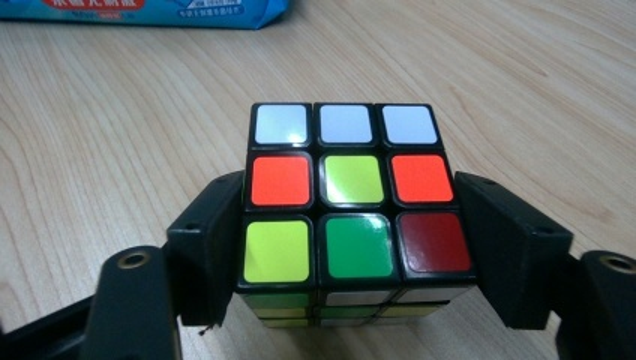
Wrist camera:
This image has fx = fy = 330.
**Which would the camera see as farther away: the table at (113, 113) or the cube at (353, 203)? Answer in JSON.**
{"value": "table"}

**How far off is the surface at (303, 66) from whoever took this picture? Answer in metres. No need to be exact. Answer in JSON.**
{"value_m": 0.19}

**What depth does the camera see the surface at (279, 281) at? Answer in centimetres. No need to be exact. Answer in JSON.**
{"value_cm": 7}

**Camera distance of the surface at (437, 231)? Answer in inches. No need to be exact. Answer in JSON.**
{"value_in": 3}

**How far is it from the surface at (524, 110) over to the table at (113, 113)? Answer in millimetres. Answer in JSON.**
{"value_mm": 220}

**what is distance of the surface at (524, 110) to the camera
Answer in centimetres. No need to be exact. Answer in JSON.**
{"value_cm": 18}

